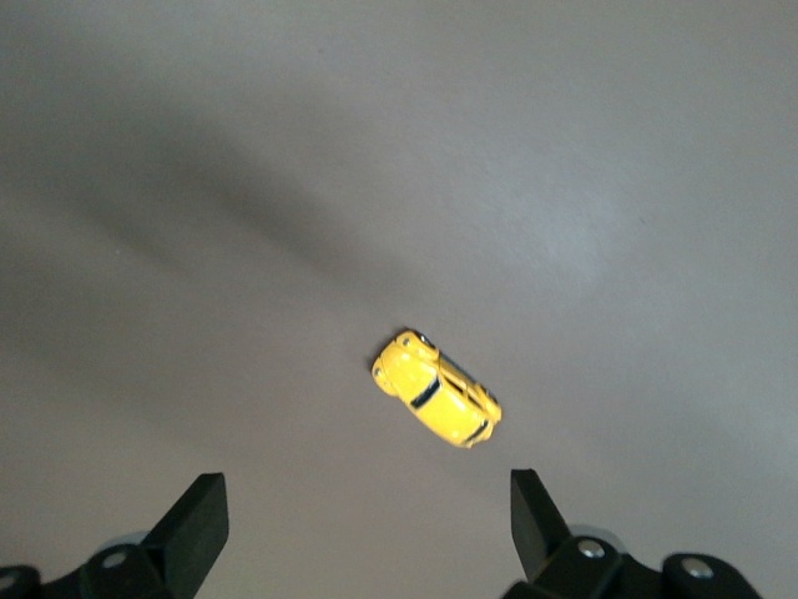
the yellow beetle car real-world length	0.101 m
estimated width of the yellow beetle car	0.048 m
